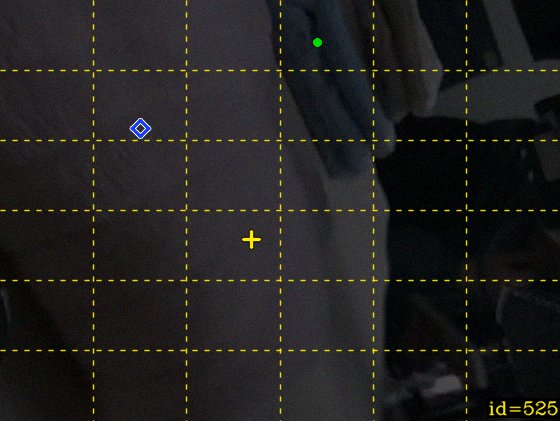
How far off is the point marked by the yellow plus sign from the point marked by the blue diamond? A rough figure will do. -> About 27 mm
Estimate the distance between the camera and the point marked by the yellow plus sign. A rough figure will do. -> About 111 mm
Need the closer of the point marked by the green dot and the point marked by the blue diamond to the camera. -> The point marked by the blue diamond
